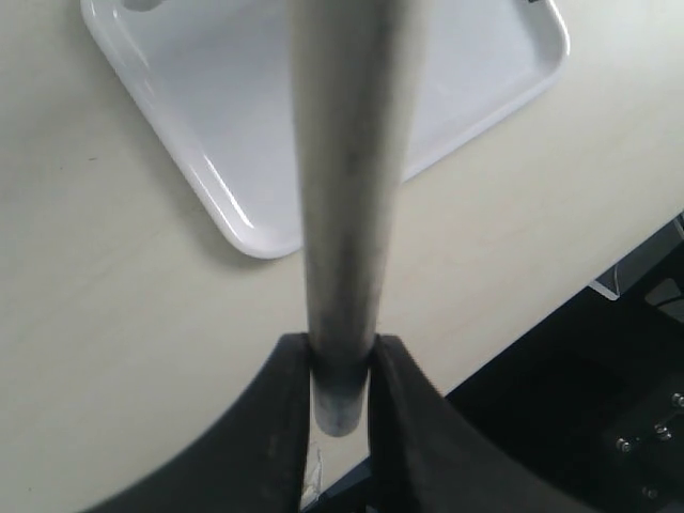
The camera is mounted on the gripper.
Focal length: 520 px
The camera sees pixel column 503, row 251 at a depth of 0.36 metres.
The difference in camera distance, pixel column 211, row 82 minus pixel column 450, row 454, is 0.24 metres.
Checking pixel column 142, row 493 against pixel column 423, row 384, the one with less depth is pixel column 142, row 493.
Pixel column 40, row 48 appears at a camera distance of 0.30 metres.
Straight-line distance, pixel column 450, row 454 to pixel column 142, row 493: 0.04 metres.
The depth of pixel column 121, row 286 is 0.31 metres.
